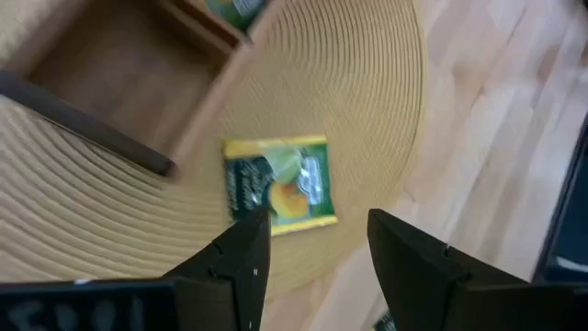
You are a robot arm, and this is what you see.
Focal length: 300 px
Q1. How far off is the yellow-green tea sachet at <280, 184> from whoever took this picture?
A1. 20.8 cm

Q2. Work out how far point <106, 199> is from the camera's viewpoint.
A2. 16.5 cm

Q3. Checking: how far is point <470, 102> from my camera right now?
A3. 30.8 cm

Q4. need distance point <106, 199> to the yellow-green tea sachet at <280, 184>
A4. 10.5 cm

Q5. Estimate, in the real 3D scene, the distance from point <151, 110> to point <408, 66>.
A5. 22.1 cm

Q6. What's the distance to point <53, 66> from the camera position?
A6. 14.8 cm

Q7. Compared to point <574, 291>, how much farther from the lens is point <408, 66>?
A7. 23.6 cm

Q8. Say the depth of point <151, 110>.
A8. 17.0 cm

